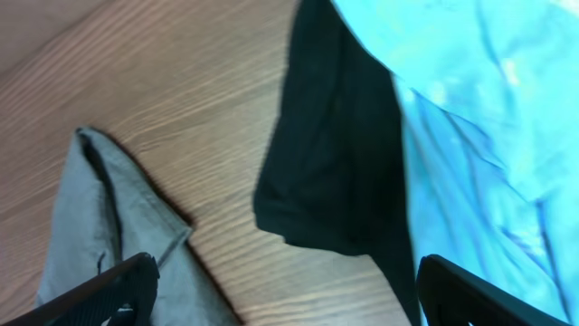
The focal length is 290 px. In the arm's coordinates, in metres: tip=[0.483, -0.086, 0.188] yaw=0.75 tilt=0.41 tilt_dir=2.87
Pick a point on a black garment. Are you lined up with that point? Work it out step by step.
Black garment: pixel (328, 200)
Where the gripper would land: (330, 185)
Offset right in the image ≈ -0.002 m
Offset up in the image ≈ -0.014 m
Image right, in the arm's axes = (cos(yaw), sin(yaw)) = (cos(0.75), sin(0.75)) = (0.732, 0.682)
Image up, in the arm's axes = (-sin(yaw), cos(yaw)) = (-0.682, 0.732)
Move = offset right × image right + offset up × image up = -0.002 × (0.732, 0.682) + (-0.014) × (-0.682, 0.732) = (0.008, -0.012) m
Goal = tip + move = (0.483, -0.086) + (0.008, -0.012) = (0.491, -0.098) m
Distance to move = √(0.008² + (-0.012)²) = 0.014 m
Lined up (within 0.02 m)? 0.014 < 0.02, so yes
